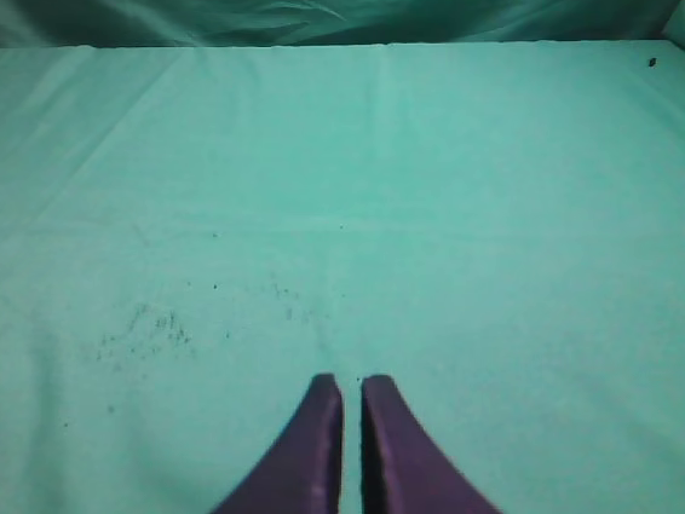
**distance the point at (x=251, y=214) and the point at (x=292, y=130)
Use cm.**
About 12.5 centimetres apart.

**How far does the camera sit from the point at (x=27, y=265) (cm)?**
Its depth is about 38.5 centimetres.

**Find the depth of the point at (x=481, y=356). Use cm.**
Approximately 30.2 centimetres.

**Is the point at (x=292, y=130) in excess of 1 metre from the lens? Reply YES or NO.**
NO

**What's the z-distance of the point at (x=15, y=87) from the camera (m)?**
0.628 metres.

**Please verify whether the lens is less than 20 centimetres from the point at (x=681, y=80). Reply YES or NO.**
NO

